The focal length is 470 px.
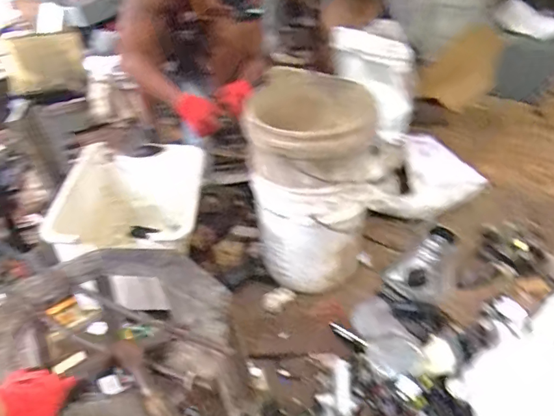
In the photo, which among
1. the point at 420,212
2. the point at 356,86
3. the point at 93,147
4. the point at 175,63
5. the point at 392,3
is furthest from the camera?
the point at 392,3

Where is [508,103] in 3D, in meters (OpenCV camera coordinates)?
(1.015, -0.458, 2.121)

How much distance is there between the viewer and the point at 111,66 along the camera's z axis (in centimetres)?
197.6

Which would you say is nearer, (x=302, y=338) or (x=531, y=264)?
(x=302, y=338)

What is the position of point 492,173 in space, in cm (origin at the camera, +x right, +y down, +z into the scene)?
(86.3, -13.7, 193.6)

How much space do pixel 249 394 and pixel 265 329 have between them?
0.29 metres

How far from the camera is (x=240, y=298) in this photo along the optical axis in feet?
4.08

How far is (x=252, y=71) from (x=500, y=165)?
1.08 meters

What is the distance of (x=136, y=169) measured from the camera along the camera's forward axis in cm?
136.0

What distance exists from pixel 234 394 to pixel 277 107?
68.7 cm

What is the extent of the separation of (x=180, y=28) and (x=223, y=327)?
1321mm

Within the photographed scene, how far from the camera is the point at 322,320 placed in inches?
48.66

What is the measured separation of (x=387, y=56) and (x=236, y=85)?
0.63 metres

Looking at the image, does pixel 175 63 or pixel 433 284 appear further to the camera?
pixel 175 63

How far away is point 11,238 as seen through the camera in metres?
1.40

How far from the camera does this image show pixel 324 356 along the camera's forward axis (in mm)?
1117

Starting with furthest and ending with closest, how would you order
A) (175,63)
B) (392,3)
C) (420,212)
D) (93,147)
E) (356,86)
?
1. (392,3)
2. (175,63)
3. (420,212)
4. (93,147)
5. (356,86)

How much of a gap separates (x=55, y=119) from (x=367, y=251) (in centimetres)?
156.5

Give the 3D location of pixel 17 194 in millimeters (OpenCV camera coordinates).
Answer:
(-889, -46, 1568)

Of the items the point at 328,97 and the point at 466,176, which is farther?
the point at 466,176

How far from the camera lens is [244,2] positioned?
5.312 ft

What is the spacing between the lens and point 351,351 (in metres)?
1.18

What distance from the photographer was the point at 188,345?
72.9 cm
